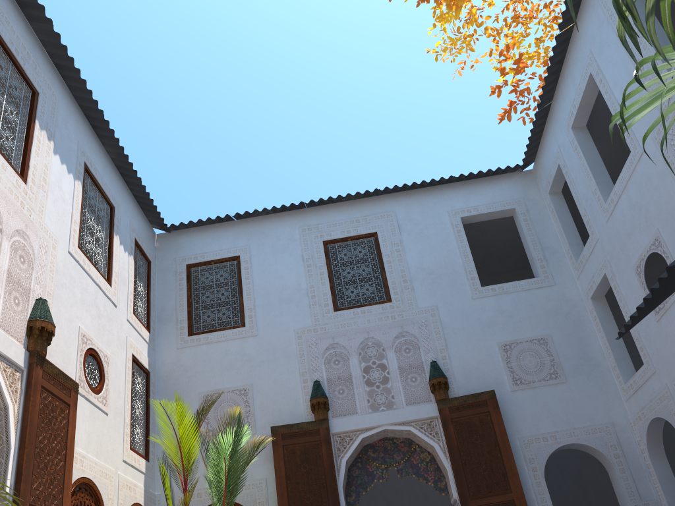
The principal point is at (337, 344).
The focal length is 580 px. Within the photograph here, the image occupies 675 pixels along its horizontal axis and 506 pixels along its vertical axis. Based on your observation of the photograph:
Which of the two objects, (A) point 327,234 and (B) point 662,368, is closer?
(B) point 662,368

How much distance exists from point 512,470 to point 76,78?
5.27 metres

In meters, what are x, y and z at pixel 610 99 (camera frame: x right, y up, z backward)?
(2.32, 2.08, -4.91)

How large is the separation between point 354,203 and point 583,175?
2.57 metres

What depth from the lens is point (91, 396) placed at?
4600 millimetres

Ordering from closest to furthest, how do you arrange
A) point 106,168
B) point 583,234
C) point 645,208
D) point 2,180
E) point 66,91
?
point 2,180 → point 645,208 → point 66,91 → point 106,168 → point 583,234

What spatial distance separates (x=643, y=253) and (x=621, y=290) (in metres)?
0.57

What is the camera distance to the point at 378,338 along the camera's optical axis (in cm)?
614

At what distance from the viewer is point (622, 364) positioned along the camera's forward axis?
5598 mm

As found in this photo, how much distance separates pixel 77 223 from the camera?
4.87 metres

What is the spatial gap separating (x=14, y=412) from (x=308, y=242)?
3988 mm

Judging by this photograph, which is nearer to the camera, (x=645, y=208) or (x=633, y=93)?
(x=633, y=93)

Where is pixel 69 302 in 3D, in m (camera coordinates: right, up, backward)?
(-2.09, 0.32, -4.51)

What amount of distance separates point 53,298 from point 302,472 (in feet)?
8.68

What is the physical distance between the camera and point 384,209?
272 inches

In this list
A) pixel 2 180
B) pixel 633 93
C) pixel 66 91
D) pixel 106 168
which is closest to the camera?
pixel 633 93

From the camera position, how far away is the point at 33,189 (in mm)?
4223

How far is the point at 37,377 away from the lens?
3.74m

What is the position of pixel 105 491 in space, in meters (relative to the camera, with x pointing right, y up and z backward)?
(-1.83, -1.16, -4.56)

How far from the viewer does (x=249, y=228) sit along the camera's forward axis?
697cm

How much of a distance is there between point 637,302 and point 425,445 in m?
2.33

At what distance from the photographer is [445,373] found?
5895 millimetres

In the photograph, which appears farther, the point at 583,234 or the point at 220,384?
the point at 583,234
